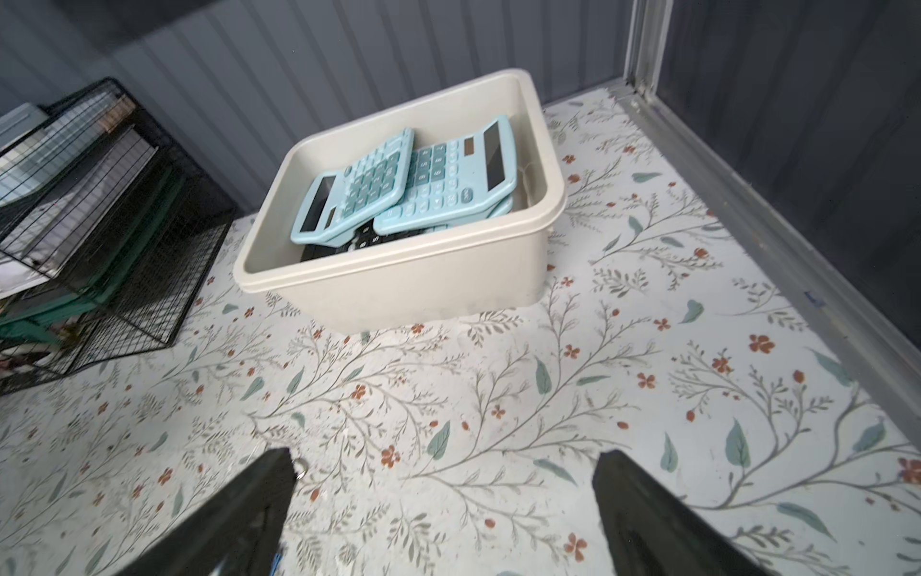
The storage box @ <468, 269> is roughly 28.2 centimeters across.
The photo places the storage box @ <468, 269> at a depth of 27.3 centimeters.
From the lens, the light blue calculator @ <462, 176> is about 31.6 centimeters away.
